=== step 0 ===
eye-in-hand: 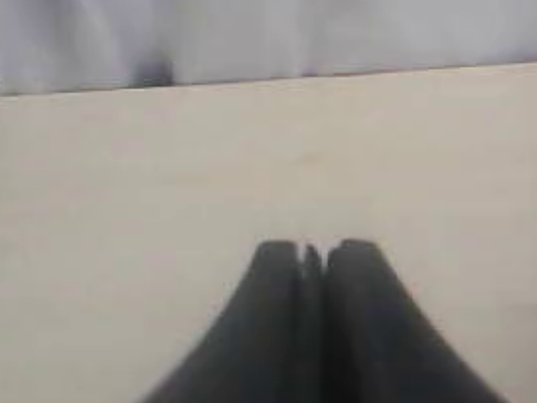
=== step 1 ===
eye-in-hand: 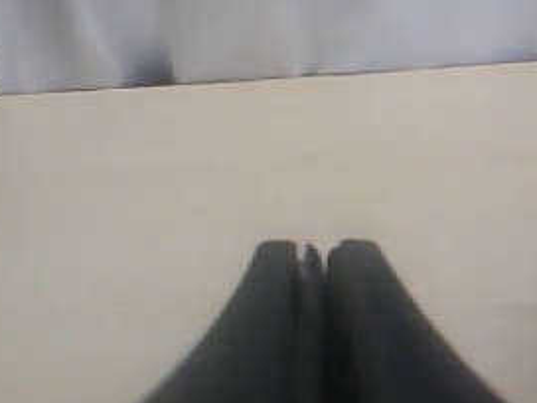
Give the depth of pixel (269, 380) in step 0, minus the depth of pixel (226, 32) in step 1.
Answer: -59.8 cm.
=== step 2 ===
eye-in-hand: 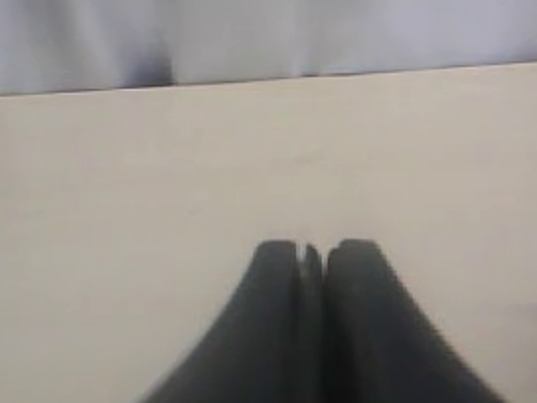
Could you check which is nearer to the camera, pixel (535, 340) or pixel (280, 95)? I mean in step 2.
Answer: Pixel (535, 340).
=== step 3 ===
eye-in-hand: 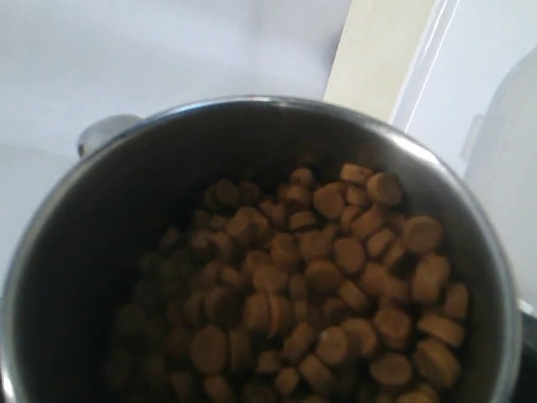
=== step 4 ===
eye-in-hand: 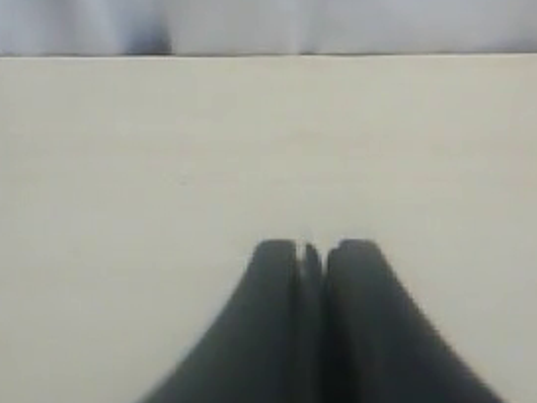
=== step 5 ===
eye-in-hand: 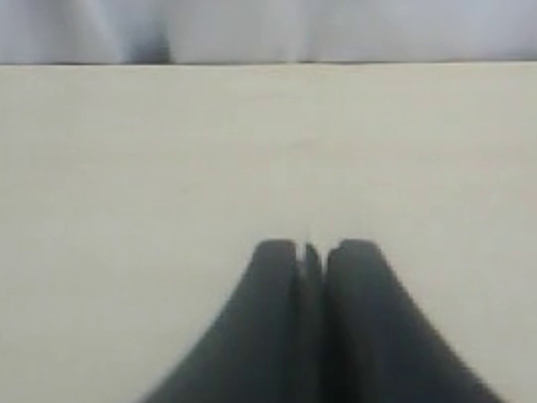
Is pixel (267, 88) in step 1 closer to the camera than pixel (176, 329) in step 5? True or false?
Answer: False.
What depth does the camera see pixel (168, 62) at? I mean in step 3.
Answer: 41.5 cm.
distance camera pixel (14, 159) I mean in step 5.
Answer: 59.3 cm.
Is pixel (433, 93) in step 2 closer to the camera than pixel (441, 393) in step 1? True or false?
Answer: False.
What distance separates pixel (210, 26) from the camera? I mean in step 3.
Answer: 42.1 cm.
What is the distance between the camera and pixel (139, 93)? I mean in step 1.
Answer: 70.2 cm.
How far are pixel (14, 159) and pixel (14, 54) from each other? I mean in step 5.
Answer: 13.8 cm.
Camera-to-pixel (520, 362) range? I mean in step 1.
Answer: 42.4 cm.
